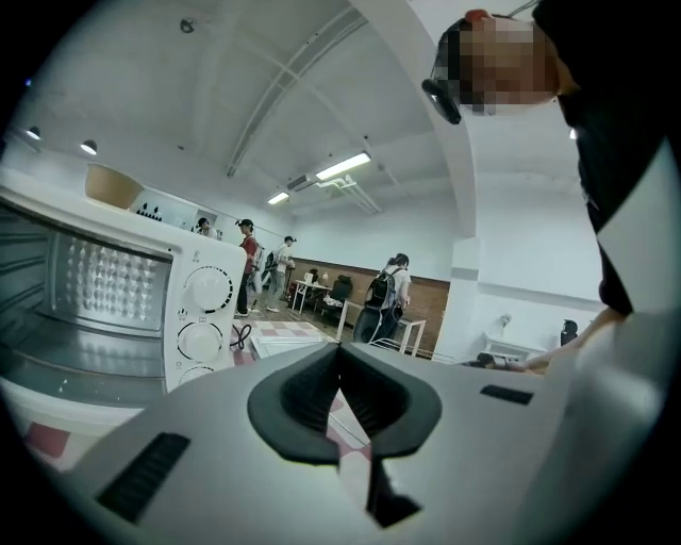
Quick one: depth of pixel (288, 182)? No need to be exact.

4.4 metres.

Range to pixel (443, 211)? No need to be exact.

2.7 metres.

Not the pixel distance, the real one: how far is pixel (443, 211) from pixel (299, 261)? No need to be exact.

4.3 metres.

